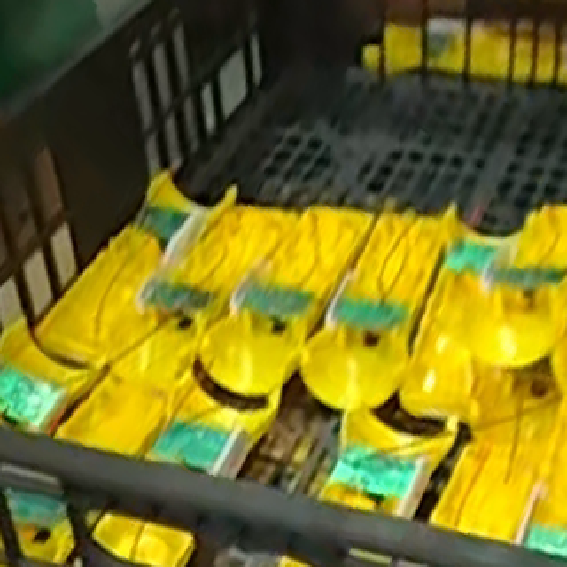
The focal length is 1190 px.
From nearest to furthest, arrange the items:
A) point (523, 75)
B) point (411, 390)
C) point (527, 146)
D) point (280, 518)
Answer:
1. point (280, 518)
2. point (411, 390)
3. point (527, 146)
4. point (523, 75)

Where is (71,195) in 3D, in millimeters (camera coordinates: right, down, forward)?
(-114, -46, 651)

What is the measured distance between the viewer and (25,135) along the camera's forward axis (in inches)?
23.82

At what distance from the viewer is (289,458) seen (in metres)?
0.572

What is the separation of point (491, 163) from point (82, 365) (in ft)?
1.053

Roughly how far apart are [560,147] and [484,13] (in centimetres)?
11.9

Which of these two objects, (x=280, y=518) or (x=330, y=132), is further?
(x=330, y=132)

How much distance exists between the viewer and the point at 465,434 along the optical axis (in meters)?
0.553

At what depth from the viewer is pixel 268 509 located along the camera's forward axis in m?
0.357

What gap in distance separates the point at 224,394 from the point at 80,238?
13.0 centimetres

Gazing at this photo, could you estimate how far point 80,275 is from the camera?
2.182 ft

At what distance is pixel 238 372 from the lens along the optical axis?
0.615m

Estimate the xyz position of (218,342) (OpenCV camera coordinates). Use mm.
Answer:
(-33, 31, 608)

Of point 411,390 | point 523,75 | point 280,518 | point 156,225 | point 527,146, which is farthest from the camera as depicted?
point 523,75

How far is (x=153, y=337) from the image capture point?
2.058 ft

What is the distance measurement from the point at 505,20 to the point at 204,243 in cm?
30.5

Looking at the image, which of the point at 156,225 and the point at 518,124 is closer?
the point at 156,225

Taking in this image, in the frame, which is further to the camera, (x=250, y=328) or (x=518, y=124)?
(x=518, y=124)

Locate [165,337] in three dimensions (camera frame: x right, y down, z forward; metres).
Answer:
(-0.062, 0.029, 0.629)

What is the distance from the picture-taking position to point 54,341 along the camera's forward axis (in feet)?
2.072

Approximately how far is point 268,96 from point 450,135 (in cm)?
13.9

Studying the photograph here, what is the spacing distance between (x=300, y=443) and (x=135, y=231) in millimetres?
178

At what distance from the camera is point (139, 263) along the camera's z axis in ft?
2.218
